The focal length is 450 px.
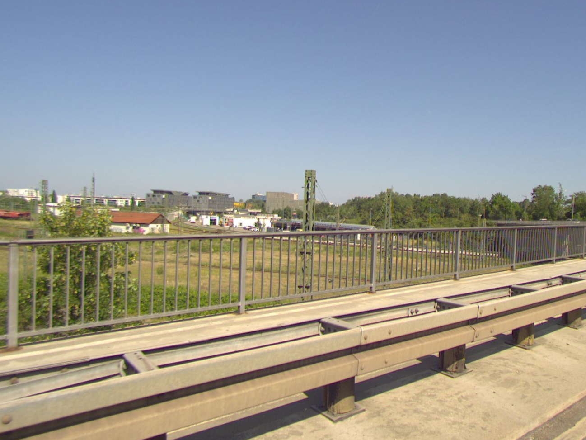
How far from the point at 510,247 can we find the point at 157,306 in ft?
114

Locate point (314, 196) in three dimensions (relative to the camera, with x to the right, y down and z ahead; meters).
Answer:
(1.00, -1.02, 19.61)

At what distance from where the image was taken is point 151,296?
40.9 metres

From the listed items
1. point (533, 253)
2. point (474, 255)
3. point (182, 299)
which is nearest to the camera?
point (474, 255)

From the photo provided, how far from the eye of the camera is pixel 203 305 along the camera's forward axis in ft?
130

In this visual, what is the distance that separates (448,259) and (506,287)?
1.11m

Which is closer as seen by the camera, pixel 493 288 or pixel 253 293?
pixel 493 288

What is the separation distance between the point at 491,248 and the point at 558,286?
386cm

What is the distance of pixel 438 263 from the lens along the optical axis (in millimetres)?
8059

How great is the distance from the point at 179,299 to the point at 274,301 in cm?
858

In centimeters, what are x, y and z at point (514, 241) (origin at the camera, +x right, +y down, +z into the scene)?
(509, 46, 984)

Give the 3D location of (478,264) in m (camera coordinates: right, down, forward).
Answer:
(3.83, 0.88, 8.91)

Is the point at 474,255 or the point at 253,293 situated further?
the point at 253,293

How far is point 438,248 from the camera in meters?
8.06

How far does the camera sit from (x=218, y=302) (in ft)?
130

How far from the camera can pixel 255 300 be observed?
4107 centimetres

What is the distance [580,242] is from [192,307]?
32375 mm

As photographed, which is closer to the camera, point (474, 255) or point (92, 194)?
point (474, 255)

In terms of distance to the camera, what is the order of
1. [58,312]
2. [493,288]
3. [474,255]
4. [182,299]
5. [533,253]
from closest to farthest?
1. [493,288]
2. [474,255]
3. [533,253]
4. [58,312]
5. [182,299]

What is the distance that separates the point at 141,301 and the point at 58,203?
2487 centimetres

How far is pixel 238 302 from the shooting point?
135 ft

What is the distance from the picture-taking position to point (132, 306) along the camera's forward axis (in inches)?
1590

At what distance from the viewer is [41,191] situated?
56139 millimetres
